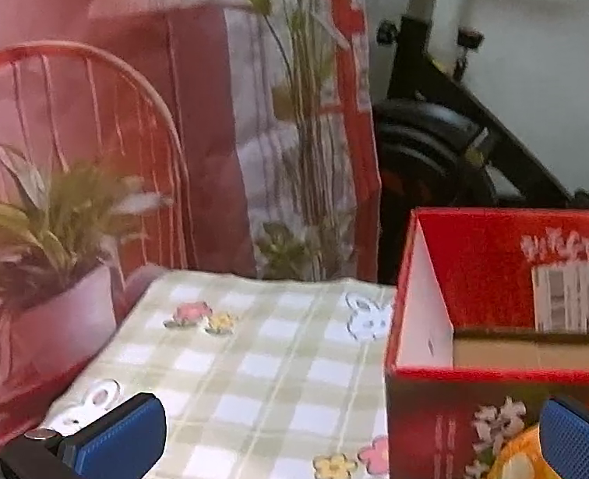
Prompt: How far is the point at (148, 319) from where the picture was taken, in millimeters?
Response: 617 mm

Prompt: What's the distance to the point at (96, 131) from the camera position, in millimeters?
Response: 594 mm

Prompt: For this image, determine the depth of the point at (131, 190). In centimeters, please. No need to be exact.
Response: 65 cm

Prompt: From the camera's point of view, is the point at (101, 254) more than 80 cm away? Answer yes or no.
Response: no

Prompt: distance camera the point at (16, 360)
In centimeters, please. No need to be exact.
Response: 54 cm

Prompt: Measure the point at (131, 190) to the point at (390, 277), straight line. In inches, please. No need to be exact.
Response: 32 in

